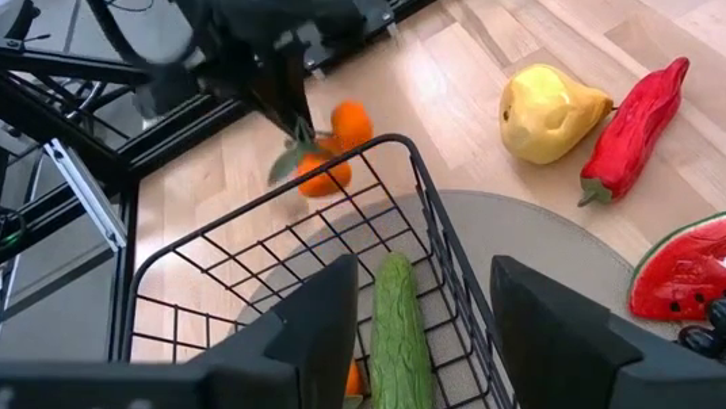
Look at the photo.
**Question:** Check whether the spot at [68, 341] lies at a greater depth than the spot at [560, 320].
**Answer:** yes

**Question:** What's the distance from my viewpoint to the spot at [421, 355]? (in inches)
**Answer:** 12.0 inches

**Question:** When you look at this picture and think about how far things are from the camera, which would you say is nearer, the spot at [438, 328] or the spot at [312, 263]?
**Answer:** the spot at [438, 328]

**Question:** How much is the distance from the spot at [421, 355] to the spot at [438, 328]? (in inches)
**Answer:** 1.3 inches

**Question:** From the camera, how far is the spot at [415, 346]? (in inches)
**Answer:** 12.1 inches

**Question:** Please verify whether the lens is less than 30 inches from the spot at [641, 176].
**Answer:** yes

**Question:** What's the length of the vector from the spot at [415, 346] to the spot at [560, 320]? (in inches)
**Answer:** 9.9 inches

